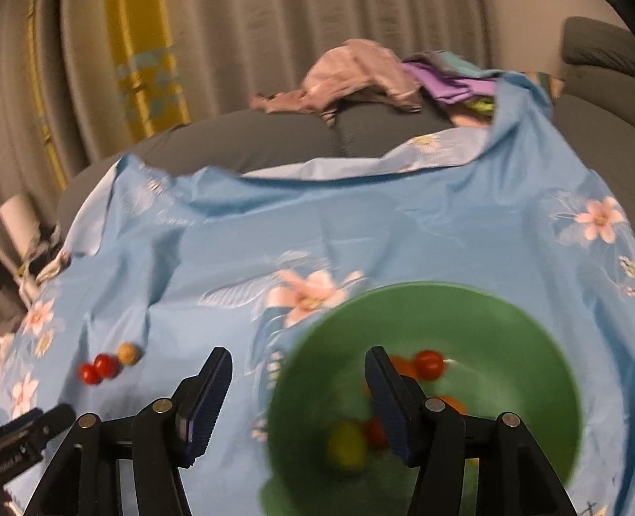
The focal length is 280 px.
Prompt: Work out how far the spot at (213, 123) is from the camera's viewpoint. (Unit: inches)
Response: 21.6

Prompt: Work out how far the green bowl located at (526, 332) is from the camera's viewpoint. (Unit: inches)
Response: 6.3

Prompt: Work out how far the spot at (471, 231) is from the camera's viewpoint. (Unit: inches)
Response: 15.6

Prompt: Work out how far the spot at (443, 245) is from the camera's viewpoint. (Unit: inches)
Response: 14.6

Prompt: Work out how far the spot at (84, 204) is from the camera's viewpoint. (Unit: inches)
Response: 18.3

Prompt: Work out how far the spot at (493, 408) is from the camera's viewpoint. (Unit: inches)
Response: 6.7

